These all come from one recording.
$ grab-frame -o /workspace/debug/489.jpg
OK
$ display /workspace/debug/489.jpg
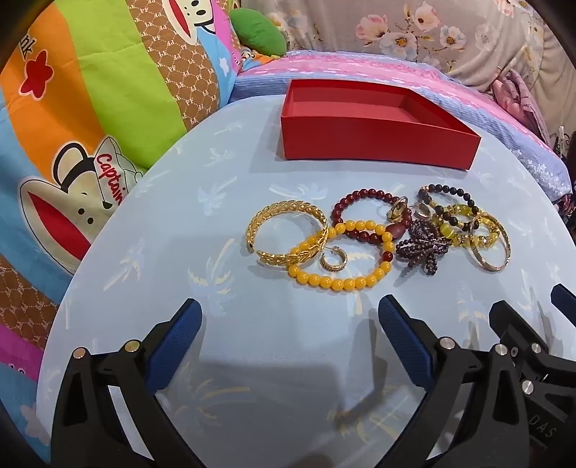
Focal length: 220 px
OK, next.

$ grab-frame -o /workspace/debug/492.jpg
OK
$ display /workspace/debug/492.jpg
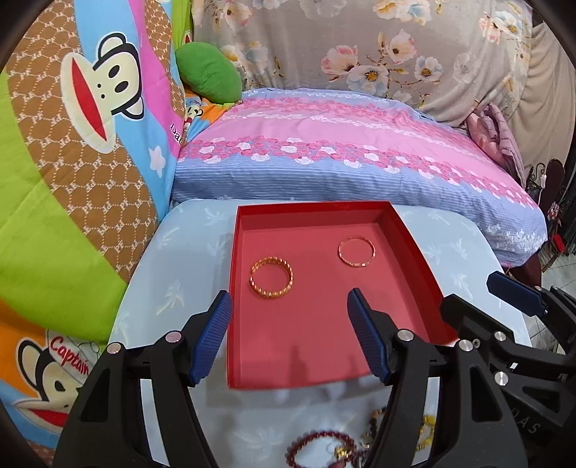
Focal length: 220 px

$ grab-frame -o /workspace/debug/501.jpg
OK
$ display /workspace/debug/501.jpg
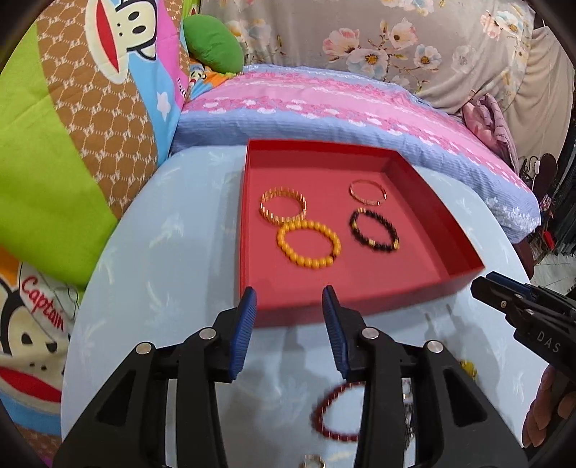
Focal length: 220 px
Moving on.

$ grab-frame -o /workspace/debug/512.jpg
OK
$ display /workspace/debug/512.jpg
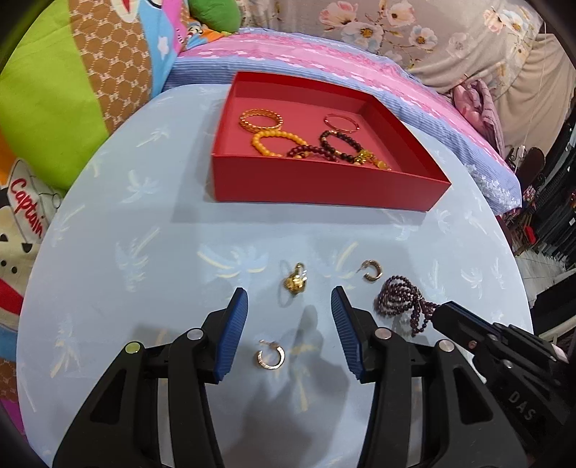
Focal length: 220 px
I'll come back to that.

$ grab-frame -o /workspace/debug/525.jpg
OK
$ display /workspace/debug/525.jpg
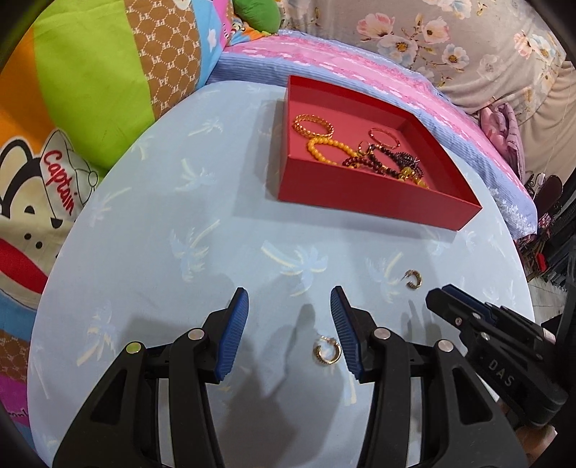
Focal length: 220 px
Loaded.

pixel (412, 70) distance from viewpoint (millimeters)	843
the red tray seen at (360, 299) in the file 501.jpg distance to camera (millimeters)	141
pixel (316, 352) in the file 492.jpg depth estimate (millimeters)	217
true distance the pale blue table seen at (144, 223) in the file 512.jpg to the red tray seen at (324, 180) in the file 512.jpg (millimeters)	154
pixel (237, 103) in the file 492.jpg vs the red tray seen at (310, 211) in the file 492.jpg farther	pixel (237, 103) in the file 492.jpg
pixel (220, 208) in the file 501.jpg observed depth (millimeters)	260
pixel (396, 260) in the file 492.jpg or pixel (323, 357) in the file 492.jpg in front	pixel (323, 357) in the file 492.jpg
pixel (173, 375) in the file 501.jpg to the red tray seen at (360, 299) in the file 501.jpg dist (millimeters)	121
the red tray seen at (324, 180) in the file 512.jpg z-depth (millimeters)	174
